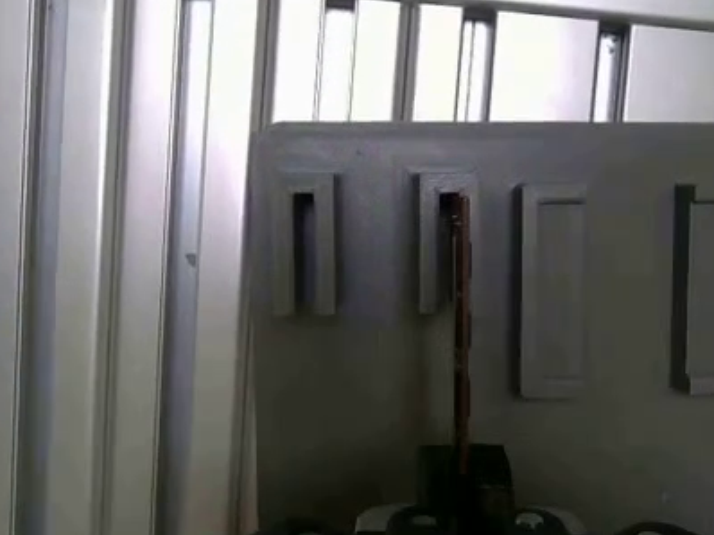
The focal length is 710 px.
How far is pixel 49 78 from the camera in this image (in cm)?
20.2

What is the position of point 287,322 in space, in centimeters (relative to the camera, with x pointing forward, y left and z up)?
(19.8, 1.9, -1.5)

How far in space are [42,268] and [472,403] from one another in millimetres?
128

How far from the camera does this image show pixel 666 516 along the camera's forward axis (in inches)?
8.03

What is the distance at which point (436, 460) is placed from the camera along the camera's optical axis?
6.06 inches

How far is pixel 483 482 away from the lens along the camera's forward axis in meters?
0.140

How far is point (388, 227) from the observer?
7.64 inches

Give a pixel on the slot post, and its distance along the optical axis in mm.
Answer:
(444,241), 187 mm

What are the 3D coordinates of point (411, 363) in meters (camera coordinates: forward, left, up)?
(0.198, -0.015, -0.027)

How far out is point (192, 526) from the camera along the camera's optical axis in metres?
0.212

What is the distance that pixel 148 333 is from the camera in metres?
0.207

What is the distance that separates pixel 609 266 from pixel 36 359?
165 millimetres

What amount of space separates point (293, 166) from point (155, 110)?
4.4 centimetres

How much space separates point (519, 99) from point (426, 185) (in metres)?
0.042

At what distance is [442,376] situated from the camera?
19.8 centimetres

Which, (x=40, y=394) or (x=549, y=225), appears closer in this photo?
(x=549, y=225)
